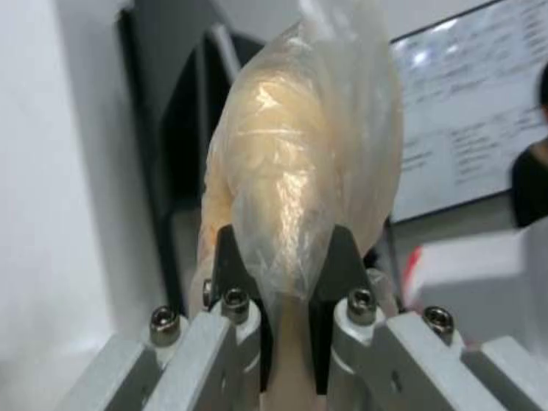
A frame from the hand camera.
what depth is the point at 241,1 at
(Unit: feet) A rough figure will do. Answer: roughly 8 feet
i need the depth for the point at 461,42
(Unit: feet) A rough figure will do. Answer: roughly 7 feet
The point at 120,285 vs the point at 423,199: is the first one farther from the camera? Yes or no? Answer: no
